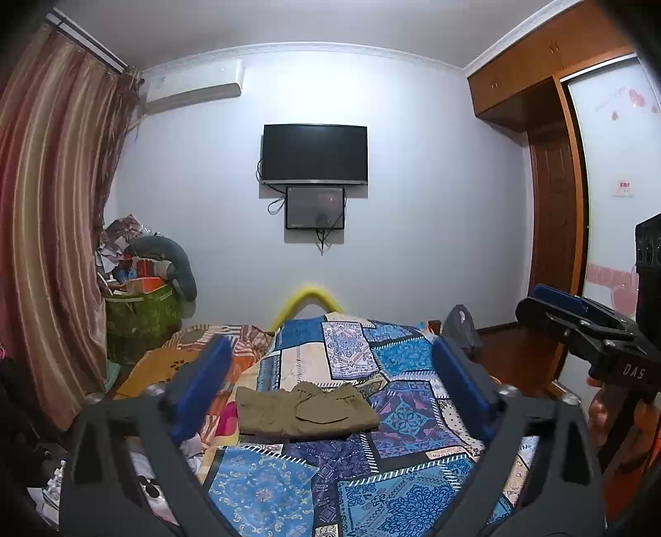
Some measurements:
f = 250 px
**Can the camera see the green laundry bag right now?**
Yes

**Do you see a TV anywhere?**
Yes

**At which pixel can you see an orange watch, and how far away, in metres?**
Orange watch not visible

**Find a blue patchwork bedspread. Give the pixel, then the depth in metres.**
289,479, 0.3m

